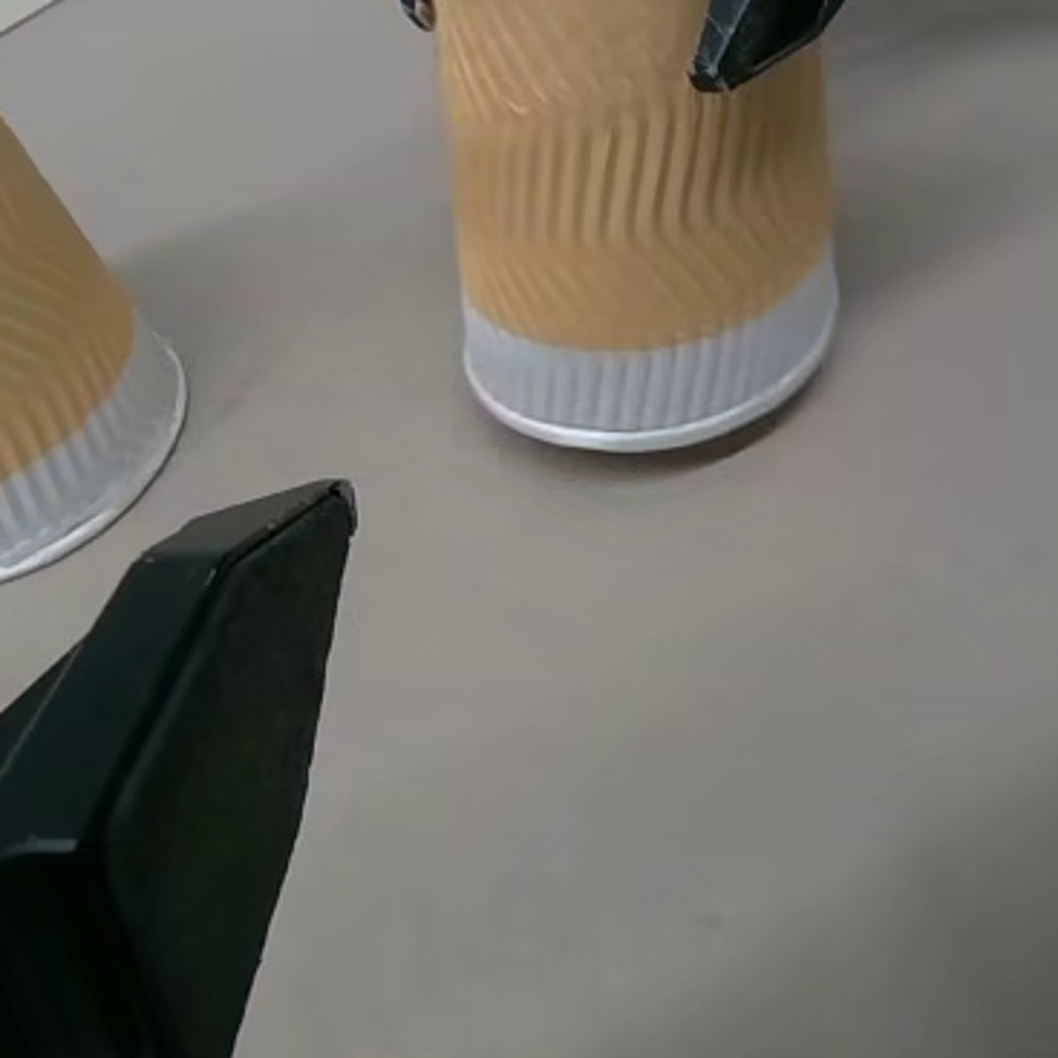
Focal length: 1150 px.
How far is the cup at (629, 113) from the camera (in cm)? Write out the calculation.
Physical span ≈ 5.7 cm
Opposite edges: (447, 131), (820, 96)
Apparent span = √((820 - 447)² + (131 - 96)²) = 375 px
Depth = focal length × physical span / apparent span = 1150 × 5.7 / 375 = 17.5 cm
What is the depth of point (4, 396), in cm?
18.6
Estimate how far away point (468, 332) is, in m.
0.197
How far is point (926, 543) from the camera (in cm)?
17.6
